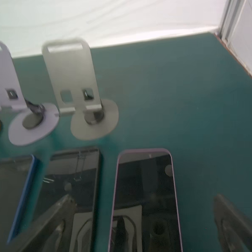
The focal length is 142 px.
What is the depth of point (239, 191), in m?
0.168
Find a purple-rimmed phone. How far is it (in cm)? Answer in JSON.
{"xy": [143, 185], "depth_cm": 17.7}
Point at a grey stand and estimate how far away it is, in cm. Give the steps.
Position in the image: (74, 72)
Edge pixels: (55, 98), (96, 79)
Size in pixels = sqrt((96 - 55)^2 + (98 - 79)^2) = 45 px
Real size ≈ 6.0 cm
Depth = focal length * real size / size in pixels = 142 * 6.0 / 45 = 18.9 cm
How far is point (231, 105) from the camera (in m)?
0.245
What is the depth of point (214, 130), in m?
0.218
